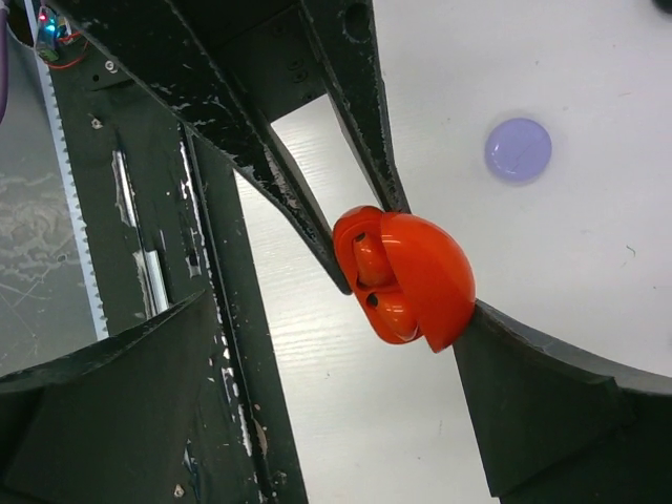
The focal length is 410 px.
For my depth test, please say which of pixel column 382, row 311 and pixel column 345, row 336 is the farther object.
pixel column 345, row 336
Depth estimate for pixel column 242, row 25, please. Report lengths in mm.
119 millimeters
How far from the camera would you say pixel column 383, row 423 is, in mm?
356 millimeters
i need the depth for pixel column 541, row 234
Report lengths in mm.
331 millimeters
